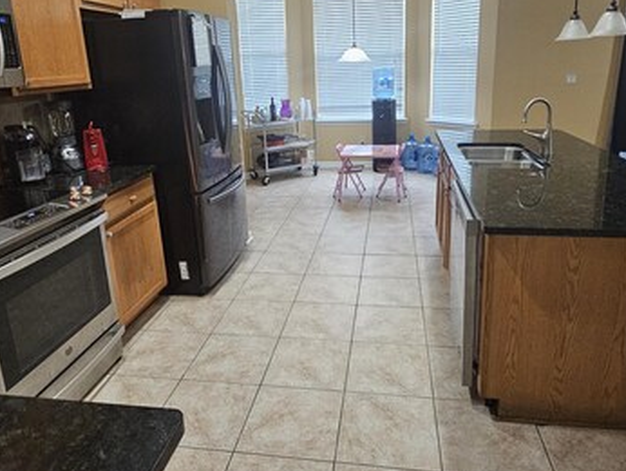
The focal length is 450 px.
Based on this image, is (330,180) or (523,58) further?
(330,180)

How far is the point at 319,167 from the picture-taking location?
6.18 m

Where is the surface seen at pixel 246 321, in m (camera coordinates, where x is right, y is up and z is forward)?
(-0.38, -0.47, 2.73)

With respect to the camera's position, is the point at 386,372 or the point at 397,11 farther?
the point at 397,11

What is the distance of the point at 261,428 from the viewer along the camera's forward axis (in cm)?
198

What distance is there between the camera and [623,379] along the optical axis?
1821 millimetres

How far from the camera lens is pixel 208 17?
103 inches

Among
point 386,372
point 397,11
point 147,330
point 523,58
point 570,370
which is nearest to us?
point 570,370

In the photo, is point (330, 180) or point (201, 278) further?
point (330, 180)

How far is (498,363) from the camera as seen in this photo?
6.18 ft

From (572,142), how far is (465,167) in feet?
3.79

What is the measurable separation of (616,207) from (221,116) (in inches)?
87.1

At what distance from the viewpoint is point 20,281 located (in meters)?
1.70

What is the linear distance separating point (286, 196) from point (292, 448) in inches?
135

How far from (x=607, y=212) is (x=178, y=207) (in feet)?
7.17

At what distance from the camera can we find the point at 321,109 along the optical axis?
19.6 feet

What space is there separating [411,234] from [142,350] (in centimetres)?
229

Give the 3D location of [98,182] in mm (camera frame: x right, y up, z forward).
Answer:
(-1087, 286, 2287)

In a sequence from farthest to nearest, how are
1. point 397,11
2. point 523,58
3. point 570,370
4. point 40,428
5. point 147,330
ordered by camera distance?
point 397,11 > point 523,58 > point 147,330 > point 570,370 > point 40,428

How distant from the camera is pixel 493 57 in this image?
4.64 m

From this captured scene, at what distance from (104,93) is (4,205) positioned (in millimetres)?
893

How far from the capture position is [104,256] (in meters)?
2.19

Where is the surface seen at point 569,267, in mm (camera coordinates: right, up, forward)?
(939, -102, 1696)
